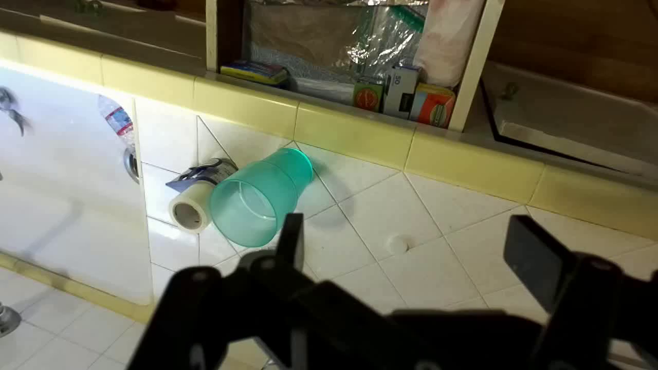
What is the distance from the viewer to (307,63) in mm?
669

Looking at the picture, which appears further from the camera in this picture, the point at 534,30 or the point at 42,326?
the point at 534,30

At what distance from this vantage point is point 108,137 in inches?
25.26

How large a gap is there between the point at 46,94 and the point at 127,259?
33.6 centimetres

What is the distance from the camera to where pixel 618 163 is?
1.557ft

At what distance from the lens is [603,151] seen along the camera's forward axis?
0.479 metres

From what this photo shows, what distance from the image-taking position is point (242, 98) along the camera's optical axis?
507 mm

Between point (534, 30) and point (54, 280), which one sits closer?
point (54, 280)

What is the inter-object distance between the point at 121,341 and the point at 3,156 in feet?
1.450

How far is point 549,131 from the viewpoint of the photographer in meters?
0.518

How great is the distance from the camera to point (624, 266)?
1.507 ft

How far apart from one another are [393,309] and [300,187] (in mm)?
260

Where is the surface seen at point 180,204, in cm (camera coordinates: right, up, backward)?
(-19.9, -2.4, -49.9)

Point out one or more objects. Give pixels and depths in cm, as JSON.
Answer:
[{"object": "counter", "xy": [390, 206], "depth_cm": 51.7}]

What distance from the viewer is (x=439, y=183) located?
48.2 cm

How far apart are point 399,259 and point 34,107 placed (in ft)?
2.240

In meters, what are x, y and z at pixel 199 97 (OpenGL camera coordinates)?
(-0.184, 0.124, -0.525)

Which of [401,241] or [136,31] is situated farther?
[136,31]
